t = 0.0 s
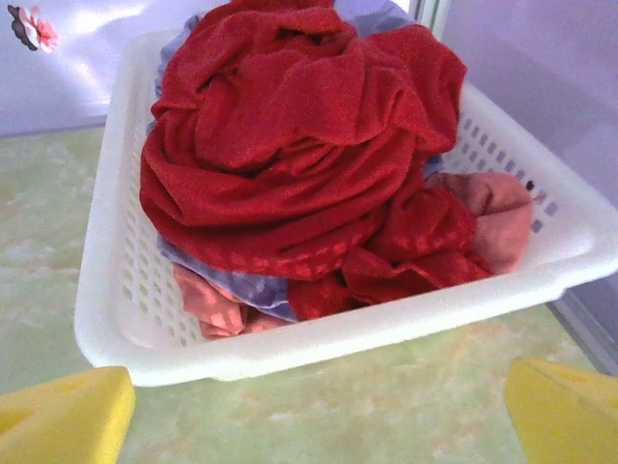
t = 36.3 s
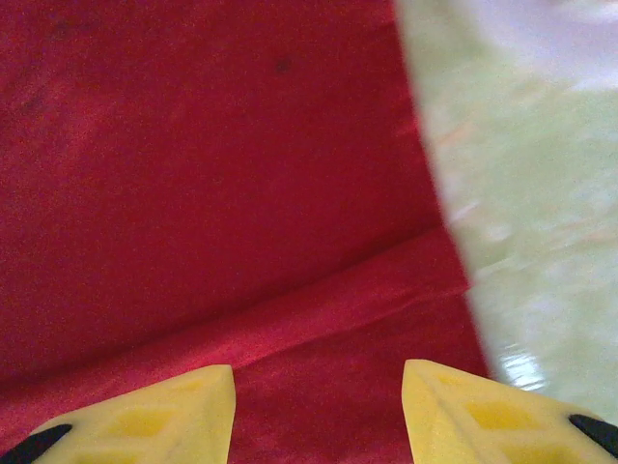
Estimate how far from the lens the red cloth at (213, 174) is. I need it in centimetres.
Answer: The red cloth at (213, 174) appears at a camera distance of 20.1cm.
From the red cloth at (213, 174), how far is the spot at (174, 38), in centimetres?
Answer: A string stretched from the red cloth at (213, 174) to the spot at (174, 38) would measure 7.4cm.
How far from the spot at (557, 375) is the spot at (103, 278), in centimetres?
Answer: The Euclidean distance from the spot at (103, 278) to the spot at (557, 375) measures 24.8cm.
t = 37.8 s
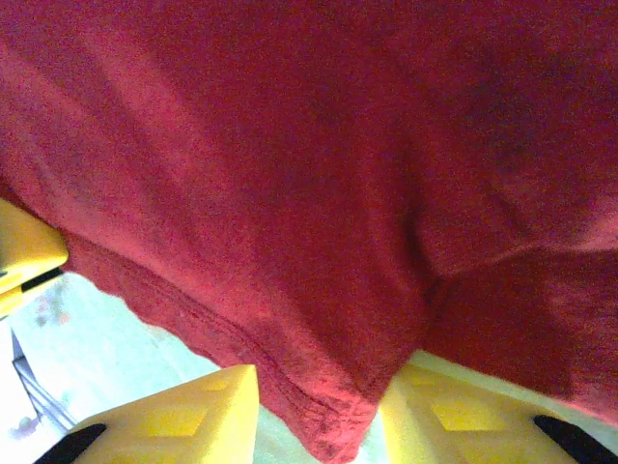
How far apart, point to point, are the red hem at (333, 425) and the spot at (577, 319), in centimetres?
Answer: The distance from the red hem at (333, 425) to the spot at (577, 319) is 6.7cm.
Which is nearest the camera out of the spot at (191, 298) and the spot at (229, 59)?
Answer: Weighing the spot at (191, 298) against the spot at (229, 59) for camera distance, the nearer is the spot at (229, 59).
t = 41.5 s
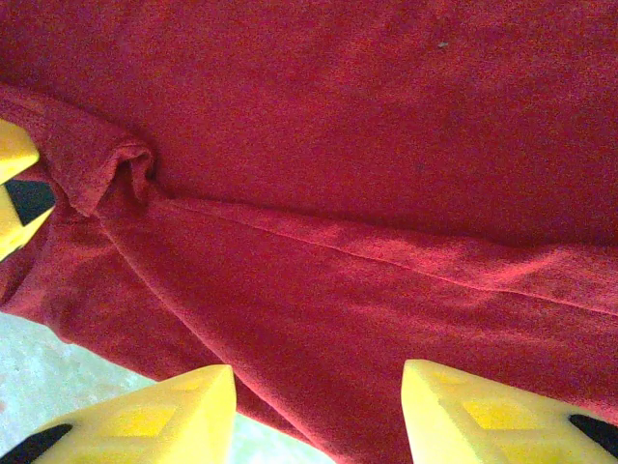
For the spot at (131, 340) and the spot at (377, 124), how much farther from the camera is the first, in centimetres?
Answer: Measured from the camera, the spot at (131, 340) sits behind the spot at (377, 124) by 8.8cm.
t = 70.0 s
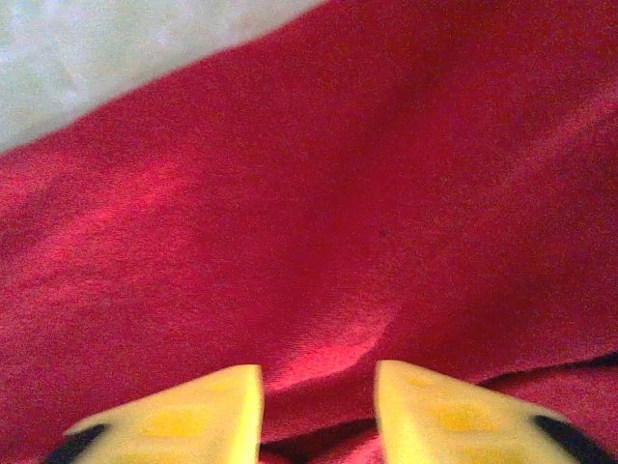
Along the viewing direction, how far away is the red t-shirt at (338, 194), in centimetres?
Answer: The picture puts the red t-shirt at (338, 194) at a depth of 10.4cm.
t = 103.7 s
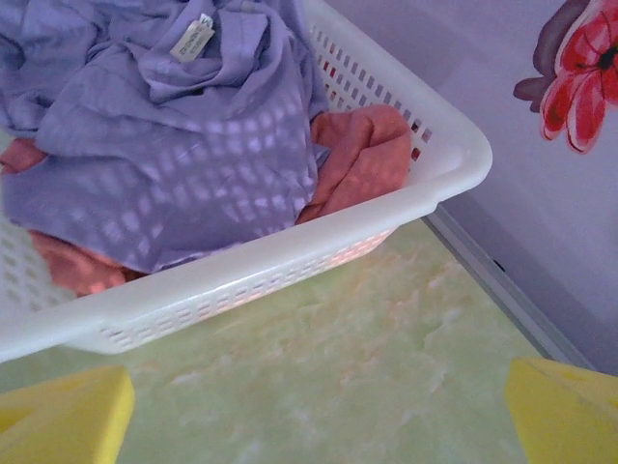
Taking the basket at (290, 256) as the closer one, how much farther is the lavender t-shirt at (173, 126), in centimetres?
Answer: The difference in camera distance, the lavender t-shirt at (173, 126) minus the basket at (290, 256), is 8.4cm.
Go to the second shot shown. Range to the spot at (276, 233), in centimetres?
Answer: The spot at (276, 233) appears at a camera distance of 19.9cm.
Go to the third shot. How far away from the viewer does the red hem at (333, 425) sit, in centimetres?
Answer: The depth of the red hem at (333, 425) is 10.2cm.
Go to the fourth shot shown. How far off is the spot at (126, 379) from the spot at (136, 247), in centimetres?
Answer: The Euclidean distance from the spot at (136, 247) to the spot at (126, 379) measures 12.0cm.
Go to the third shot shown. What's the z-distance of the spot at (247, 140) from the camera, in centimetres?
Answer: The camera is separated from the spot at (247, 140) by 9.1cm.
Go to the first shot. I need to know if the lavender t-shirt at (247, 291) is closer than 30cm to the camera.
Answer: Yes.
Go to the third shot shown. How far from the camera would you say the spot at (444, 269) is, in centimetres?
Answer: The camera is separated from the spot at (444, 269) by 7.5cm.
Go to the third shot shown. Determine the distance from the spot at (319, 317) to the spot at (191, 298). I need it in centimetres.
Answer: From the spot at (319, 317) to the spot at (191, 298) it is 5.8cm.
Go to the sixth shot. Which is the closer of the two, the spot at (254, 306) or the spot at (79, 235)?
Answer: Between the spot at (254, 306) and the spot at (79, 235), the one closer to the camera is the spot at (79, 235).
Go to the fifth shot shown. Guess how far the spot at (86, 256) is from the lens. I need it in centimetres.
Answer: The estimated depth of the spot at (86, 256) from the camera is 12.9cm.
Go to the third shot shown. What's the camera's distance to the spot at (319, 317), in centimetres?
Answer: By my estimate, the spot at (319, 317) is 9.4cm from the camera.
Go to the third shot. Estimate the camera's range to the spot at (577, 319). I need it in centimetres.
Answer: Relative to the camera, the spot at (577, 319) sits at a depth of 6.5cm.
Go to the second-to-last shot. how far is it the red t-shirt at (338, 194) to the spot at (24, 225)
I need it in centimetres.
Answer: As the crow flies, the red t-shirt at (338, 194) to the spot at (24, 225) is 10.7cm.
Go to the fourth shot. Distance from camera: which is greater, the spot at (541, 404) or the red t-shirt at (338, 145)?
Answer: Of the spot at (541, 404) and the red t-shirt at (338, 145), the one sitting further away is the red t-shirt at (338, 145).
